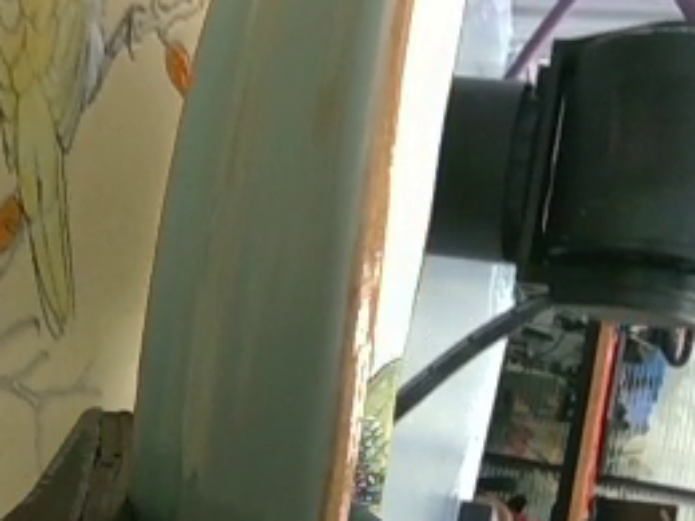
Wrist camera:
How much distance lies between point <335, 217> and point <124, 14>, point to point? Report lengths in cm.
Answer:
Close to 15.1 cm.
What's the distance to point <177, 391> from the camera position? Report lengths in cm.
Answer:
Depth: 8.9 cm.
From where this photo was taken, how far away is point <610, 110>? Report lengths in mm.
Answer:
I'd say 321 mm.
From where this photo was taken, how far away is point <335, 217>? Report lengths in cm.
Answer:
7.2 cm or so.
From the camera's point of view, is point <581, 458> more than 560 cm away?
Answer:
No.
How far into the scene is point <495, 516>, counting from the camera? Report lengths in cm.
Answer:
Around 81.2 cm.
